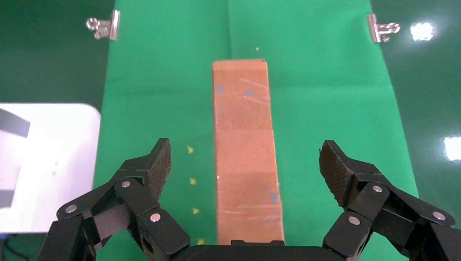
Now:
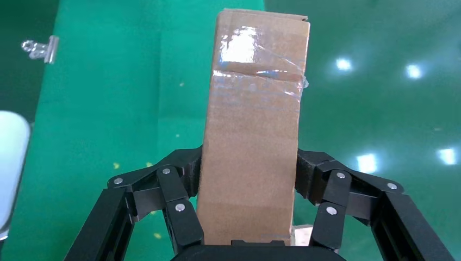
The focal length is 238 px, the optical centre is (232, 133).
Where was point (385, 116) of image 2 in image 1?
out of view
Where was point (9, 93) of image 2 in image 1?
[79, 76]
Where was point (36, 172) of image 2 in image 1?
[107, 157]
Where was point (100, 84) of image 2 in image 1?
[165, 57]
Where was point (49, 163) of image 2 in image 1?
[118, 148]
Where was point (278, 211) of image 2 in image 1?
moved
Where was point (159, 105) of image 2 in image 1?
hidden
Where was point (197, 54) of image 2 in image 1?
[271, 12]
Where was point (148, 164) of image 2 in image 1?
hidden
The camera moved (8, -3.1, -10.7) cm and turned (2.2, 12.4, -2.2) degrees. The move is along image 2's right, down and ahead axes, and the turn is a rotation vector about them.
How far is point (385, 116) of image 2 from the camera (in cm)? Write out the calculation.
Same point in image 1: out of view, so can't triangulate
Depth by eye ≈ 70.6 cm
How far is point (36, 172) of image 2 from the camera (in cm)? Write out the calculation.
Same point in image 1: (107, 157)
Lens distortion: small
Corrected for the turn = (107, 157) rotated by (-2.2, -12.4, 2.2) degrees = (29, 164)
Parallax in y = 164 − 172 = -8 px, too small to triangulate
Depth by eye ≈ 51.3 cm
